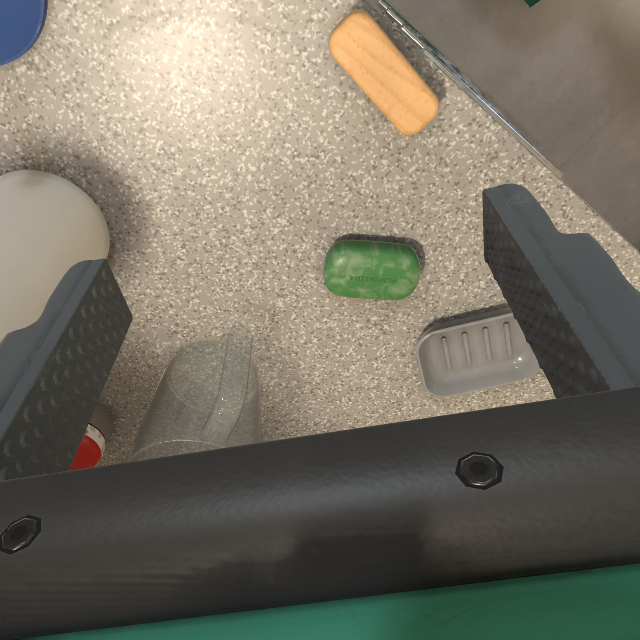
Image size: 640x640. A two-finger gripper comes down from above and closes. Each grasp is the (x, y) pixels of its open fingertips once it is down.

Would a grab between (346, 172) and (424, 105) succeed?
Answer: No

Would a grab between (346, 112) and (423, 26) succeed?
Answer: Yes

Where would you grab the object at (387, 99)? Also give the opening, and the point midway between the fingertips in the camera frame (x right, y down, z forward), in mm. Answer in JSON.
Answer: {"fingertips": [[353, 97], [411, 38]], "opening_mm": 58, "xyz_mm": [46, -188, 430]}

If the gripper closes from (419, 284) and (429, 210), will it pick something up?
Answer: No

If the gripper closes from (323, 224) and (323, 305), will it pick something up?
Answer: No

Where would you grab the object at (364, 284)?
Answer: [[364, 300], [375, 227]]

